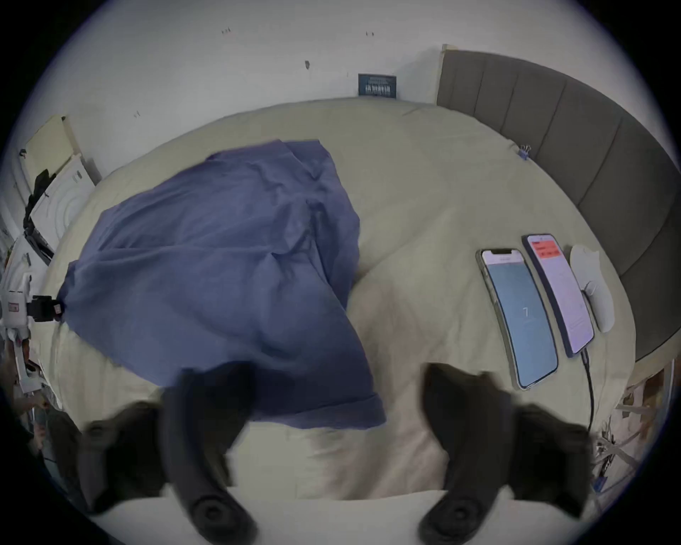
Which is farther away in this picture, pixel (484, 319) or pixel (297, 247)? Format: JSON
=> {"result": "pixel (297, 247)"}
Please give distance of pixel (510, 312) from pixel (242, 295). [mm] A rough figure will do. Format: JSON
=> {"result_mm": 230}
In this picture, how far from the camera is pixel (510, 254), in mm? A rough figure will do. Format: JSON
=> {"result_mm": 145}
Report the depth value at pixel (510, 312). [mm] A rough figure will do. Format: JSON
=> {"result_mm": 120}
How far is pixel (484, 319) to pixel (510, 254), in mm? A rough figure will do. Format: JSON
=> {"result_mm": 80}
